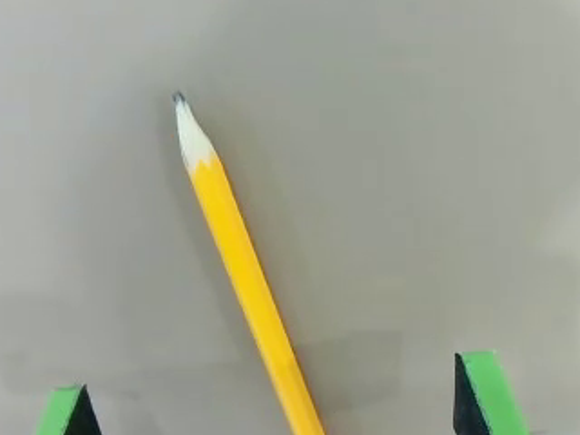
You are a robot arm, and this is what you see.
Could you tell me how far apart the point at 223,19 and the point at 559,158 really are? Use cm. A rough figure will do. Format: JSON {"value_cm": 8}
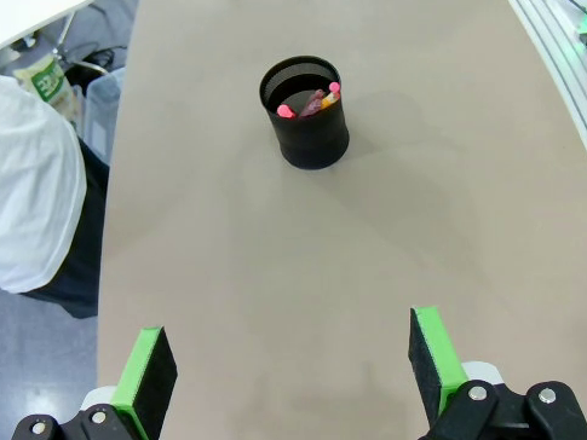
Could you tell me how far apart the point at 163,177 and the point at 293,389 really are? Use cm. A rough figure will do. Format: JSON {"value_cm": 30}
